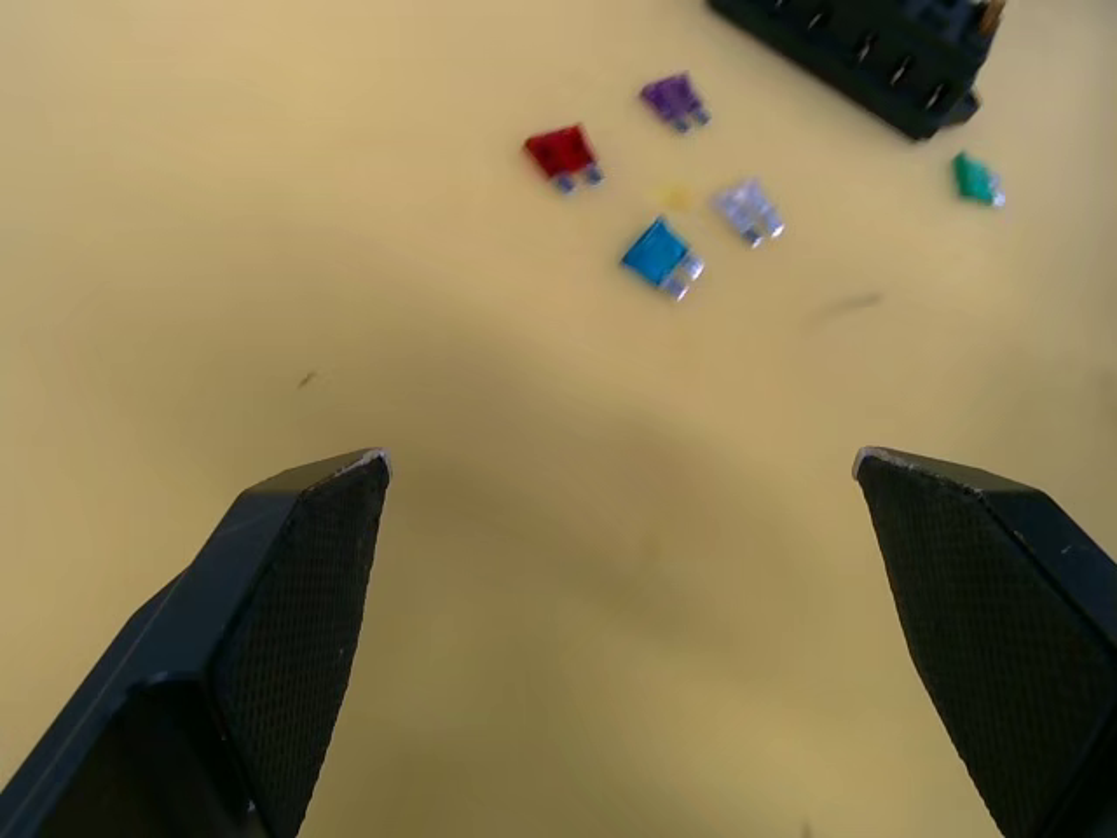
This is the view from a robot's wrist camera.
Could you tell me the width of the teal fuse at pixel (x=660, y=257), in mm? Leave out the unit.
19

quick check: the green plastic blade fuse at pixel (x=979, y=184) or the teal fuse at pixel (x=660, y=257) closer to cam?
teal fuse

